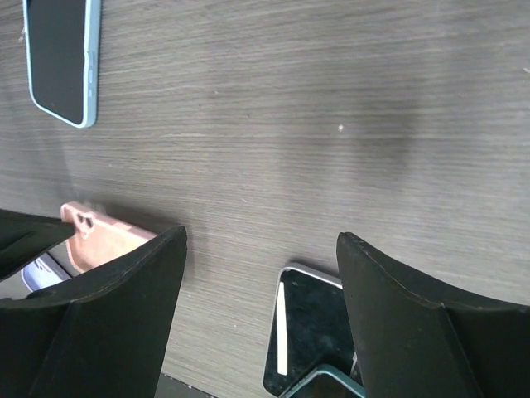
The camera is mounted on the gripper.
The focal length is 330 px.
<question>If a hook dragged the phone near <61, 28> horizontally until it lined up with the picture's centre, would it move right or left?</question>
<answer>right</answer>
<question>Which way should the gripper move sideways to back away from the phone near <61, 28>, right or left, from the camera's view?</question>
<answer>right</answer>
